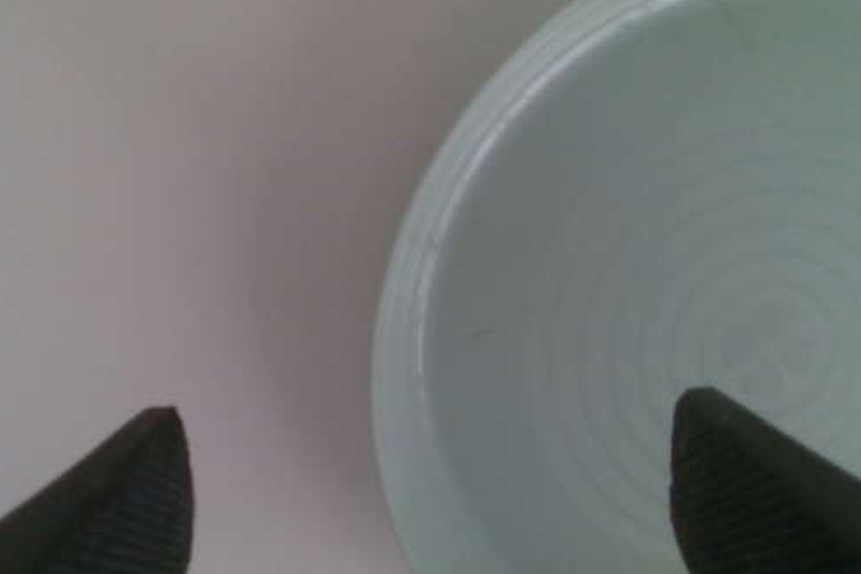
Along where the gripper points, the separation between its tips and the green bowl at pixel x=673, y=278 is 0.070 metres.
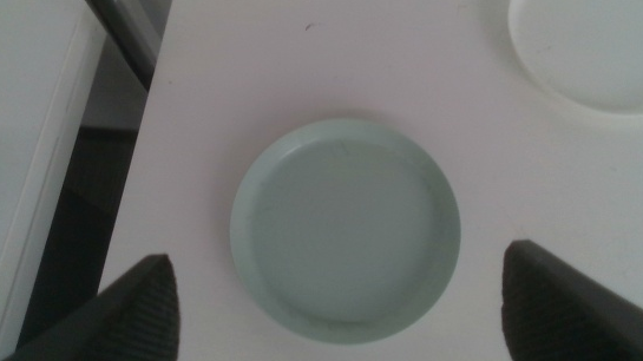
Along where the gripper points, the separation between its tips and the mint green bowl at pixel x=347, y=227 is 0.293 metres.
